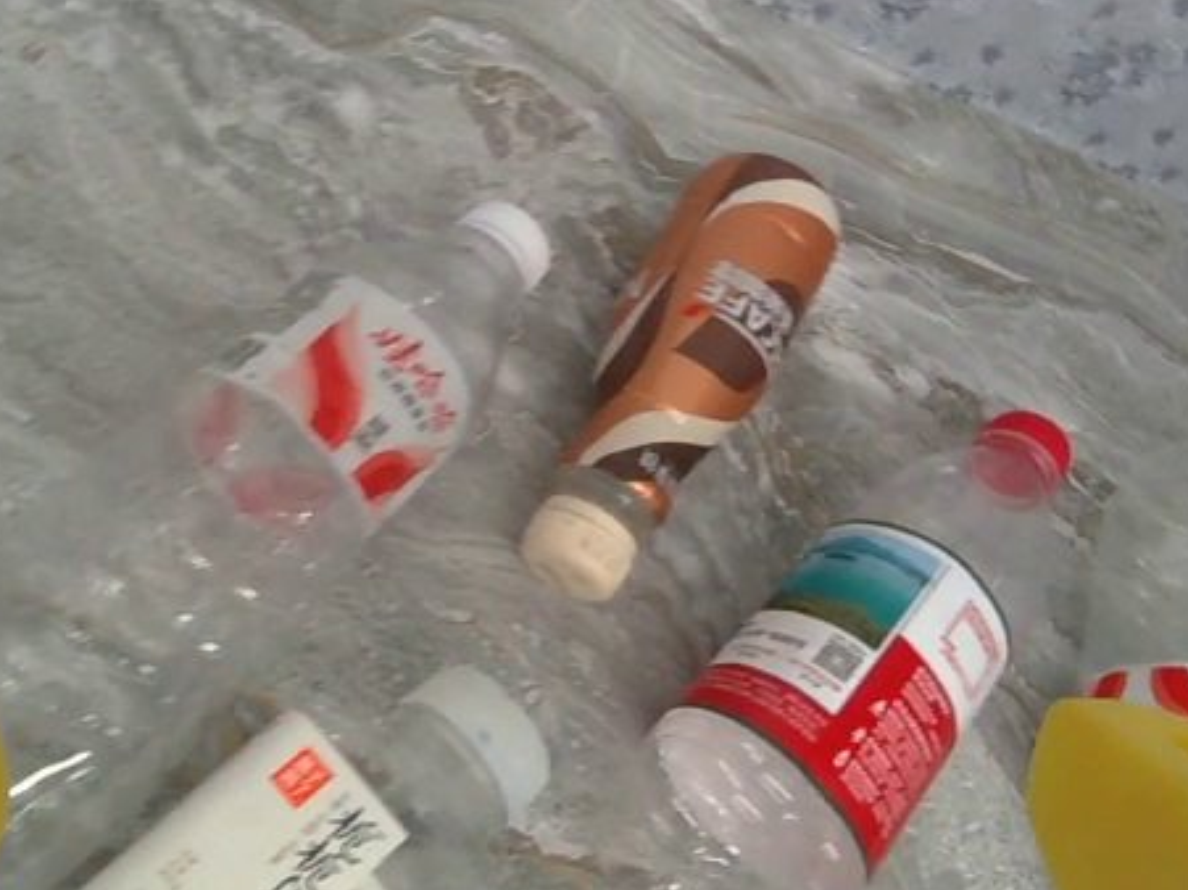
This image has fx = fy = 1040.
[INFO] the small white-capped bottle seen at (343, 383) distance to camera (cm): 25.4
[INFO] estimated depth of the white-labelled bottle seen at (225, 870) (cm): 21.0
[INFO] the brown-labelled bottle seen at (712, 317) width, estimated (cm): 4.9
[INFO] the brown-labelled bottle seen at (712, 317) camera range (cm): 32.3
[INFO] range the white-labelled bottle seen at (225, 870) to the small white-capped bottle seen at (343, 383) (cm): 11.0
